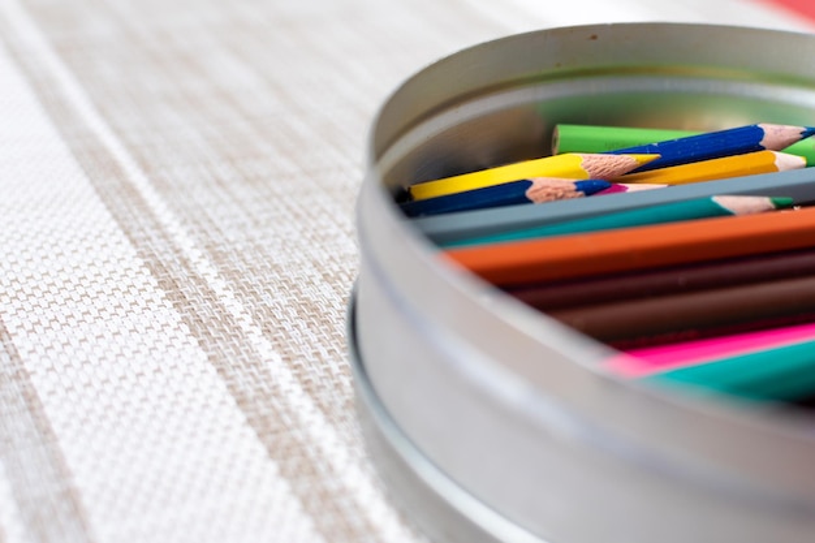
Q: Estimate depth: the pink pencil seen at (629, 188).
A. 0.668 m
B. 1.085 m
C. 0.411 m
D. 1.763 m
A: C. 0.411 m
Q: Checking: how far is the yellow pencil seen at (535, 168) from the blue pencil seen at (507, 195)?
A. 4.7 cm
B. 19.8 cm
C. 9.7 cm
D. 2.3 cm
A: D. 2.3 cm
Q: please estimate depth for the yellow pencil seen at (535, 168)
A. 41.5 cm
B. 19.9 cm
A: A. 41.5 cm
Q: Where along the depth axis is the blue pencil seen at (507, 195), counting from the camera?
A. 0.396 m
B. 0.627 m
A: A. 0.396 m
